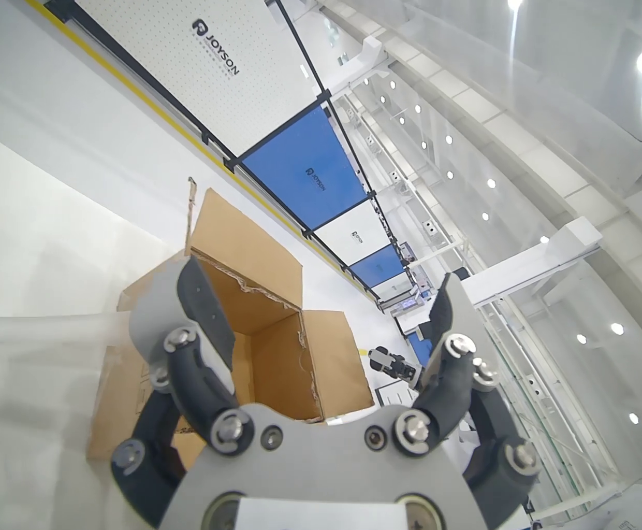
Let me know the depth of the surface at [424, 36].
(a) 1.69 metres (b) 2.95 metres (c) 5.13 metres (d) 8.93 metres
Answer: c
distance from camera to the surface at [570, 221]?
(a) 4.37 metres (b) 8.18 metres (c) 2.34 metres
Answer: a
What's the camera depth reading for the surface at [245, 125]?
(a) 2.12 metres (b) 3.83 metres
Answer: a
